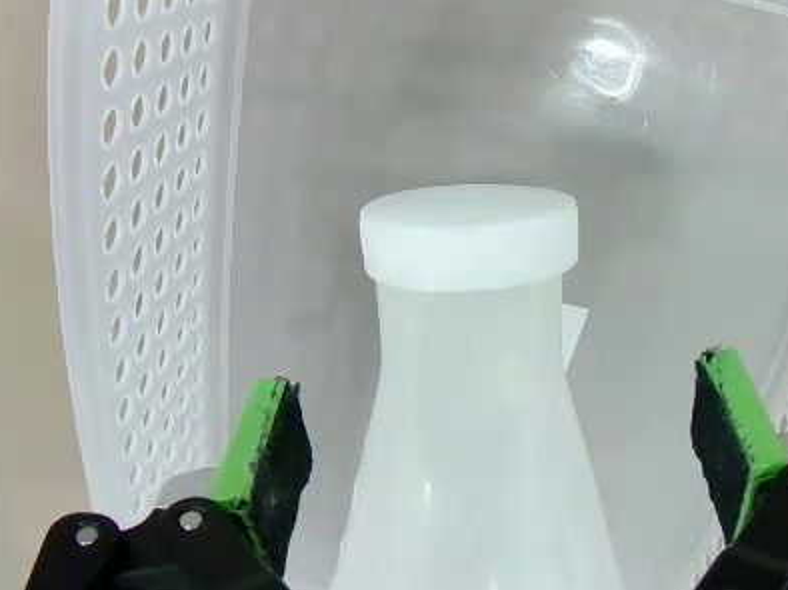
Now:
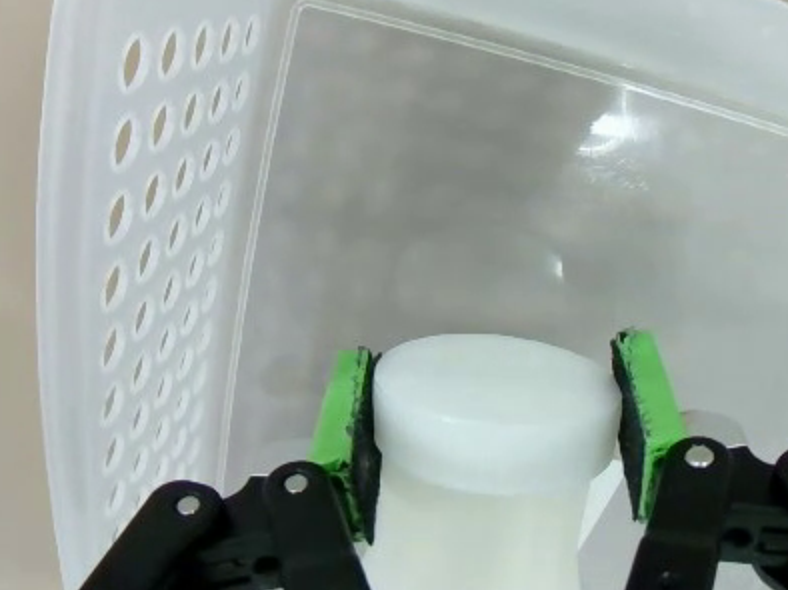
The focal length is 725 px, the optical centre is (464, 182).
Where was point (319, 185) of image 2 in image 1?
[288, 65]
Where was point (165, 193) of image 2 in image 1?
[152, 61]
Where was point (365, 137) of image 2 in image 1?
[323, 19]
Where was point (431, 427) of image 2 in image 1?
[382, 243]
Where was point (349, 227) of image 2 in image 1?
[316, 100]
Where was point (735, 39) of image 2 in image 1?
out of view
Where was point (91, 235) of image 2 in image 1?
[90, 80]
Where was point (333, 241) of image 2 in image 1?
[304, 114]
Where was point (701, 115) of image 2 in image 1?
out of view
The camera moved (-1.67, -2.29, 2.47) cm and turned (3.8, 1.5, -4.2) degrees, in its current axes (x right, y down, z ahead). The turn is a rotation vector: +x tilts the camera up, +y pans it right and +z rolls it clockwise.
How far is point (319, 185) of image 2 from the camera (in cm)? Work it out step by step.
Same point in image 1: (288, 65)
Lens distortion: small
Without the rotation = (288, 65) rotated by (-3.8, -1.5, 4.2) degrees = (277, 100)
Parallax in y = 100 - 185 = -85 px
Pixels from centre = 100 - 182 = -82 px
Depth = (focal length · move down - pixels from centre · move ahead) / parallax = (725 · (-2.29) - (-82) · 2.47) / (-85) = (-1660.25 - (-202.54)) / (-85) = -1457.71 / (-85) = 17.1 cm
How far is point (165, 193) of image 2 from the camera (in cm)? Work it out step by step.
Same point in image 1: (152, 61)
Lens distortion: too large to triangulate
Depth ≈ 11.8 cm
